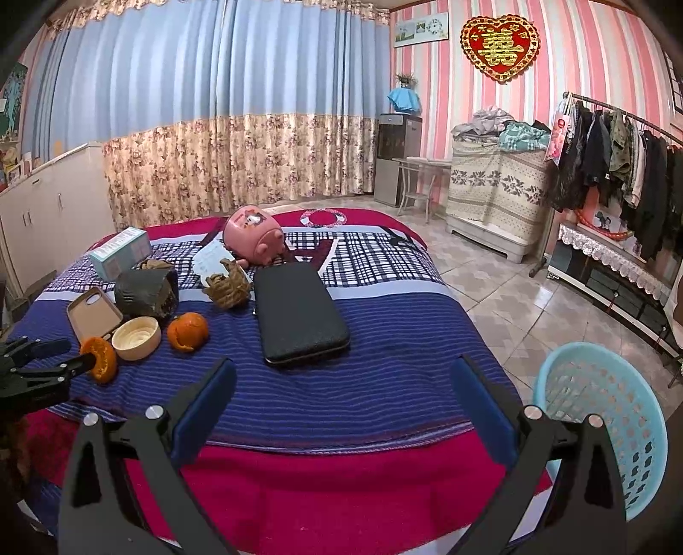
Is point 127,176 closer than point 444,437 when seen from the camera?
No

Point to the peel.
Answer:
(103, 359)

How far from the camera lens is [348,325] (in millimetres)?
262

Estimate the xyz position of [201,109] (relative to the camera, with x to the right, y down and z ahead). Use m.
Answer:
(-1.213, -1.473, 1.669)

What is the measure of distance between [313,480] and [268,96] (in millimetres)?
2663

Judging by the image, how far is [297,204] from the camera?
2590 millimetres

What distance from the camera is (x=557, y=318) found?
1069 mm

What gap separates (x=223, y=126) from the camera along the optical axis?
6.081 feet

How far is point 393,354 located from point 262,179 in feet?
8.228

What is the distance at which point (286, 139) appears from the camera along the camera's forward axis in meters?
2.268

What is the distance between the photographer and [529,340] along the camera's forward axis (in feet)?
3.081

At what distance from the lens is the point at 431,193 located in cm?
239.5

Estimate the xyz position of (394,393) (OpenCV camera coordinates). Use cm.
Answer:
(4.1, 9.0, 19.3)

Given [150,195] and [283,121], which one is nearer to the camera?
[150,195]

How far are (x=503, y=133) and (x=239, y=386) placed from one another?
6.659 feet

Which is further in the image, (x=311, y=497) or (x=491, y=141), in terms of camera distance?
(x=491, y=141)

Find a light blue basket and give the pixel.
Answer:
[631,413]

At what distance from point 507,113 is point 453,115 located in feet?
2.254

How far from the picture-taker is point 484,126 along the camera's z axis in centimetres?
144.3

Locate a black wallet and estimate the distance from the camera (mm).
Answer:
[299, 314], 256 mm
